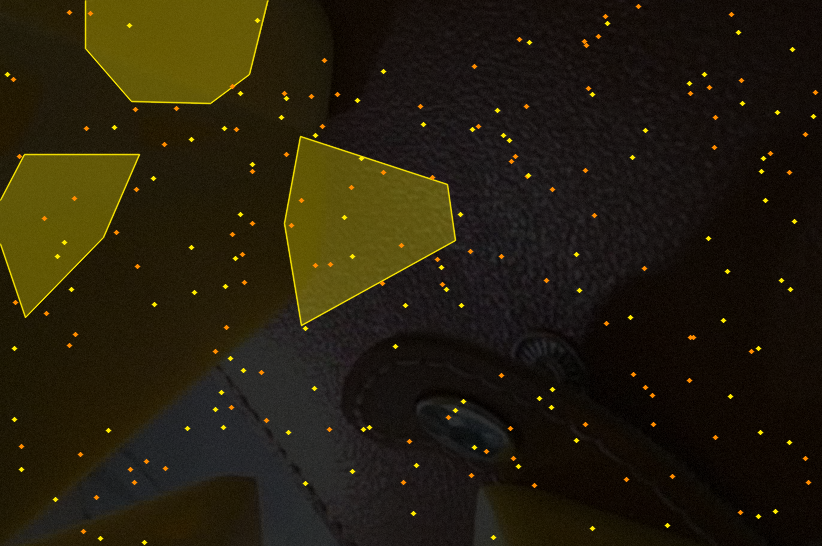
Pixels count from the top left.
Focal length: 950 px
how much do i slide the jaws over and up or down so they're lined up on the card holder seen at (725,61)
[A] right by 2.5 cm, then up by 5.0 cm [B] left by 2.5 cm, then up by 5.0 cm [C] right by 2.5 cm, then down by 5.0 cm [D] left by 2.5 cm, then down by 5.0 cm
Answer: [A]
